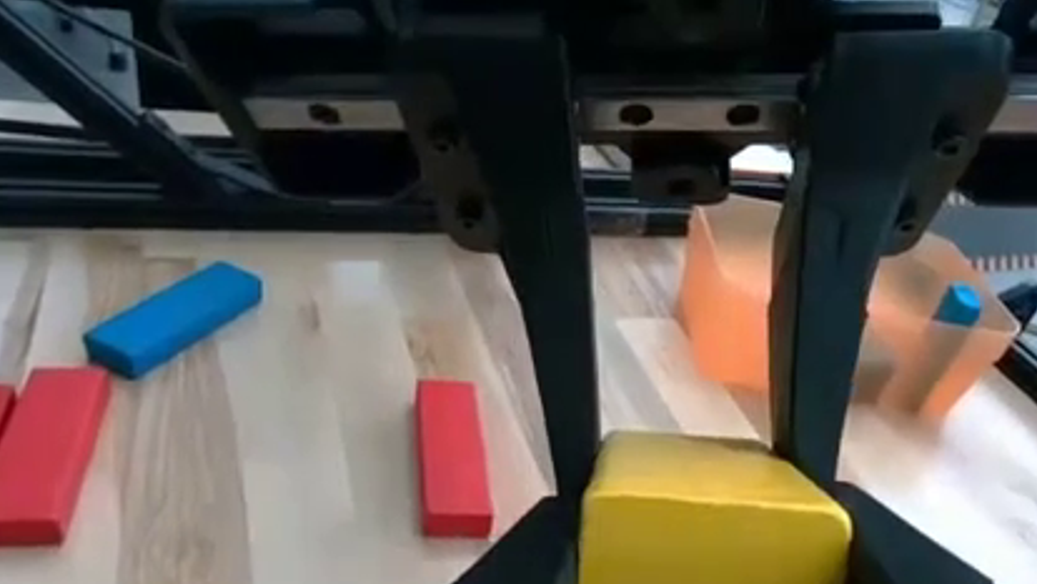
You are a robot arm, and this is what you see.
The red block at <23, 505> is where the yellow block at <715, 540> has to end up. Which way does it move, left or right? left
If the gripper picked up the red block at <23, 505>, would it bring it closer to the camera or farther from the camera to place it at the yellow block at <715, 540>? closer
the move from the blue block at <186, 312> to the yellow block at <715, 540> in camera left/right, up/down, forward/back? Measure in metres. 0.215 right / 0.057 down / 0.315 back
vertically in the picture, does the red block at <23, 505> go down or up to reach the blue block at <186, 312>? up
